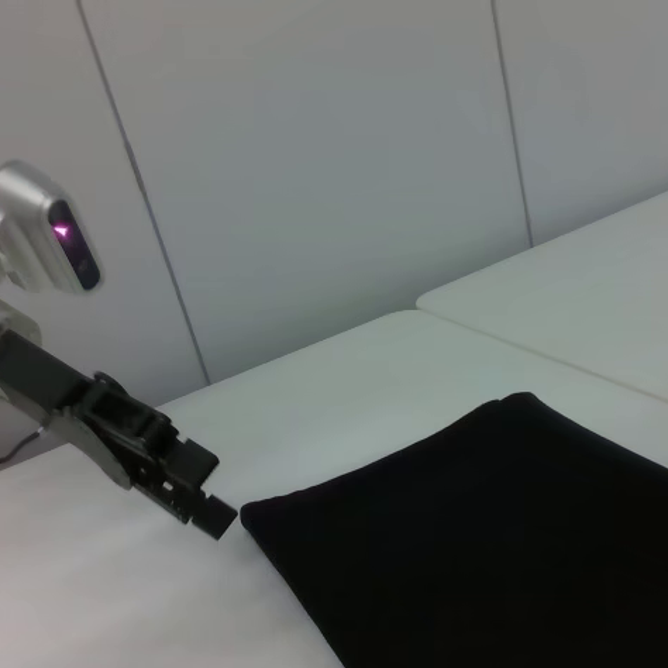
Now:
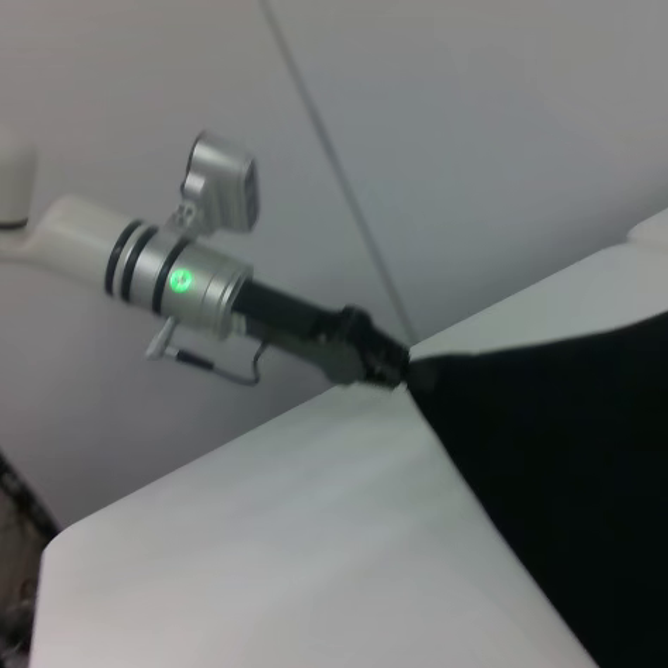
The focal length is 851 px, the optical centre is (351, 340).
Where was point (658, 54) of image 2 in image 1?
[456, 141]
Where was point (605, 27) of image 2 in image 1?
[410, 110]
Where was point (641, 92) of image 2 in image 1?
[439, 173]
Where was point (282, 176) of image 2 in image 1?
[88, 209]
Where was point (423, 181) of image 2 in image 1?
[232, 230]
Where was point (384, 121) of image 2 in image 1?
[197, 168]
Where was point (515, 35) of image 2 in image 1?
[328, 106]
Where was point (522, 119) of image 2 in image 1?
[330, 183]
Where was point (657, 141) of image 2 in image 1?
[450, 219]
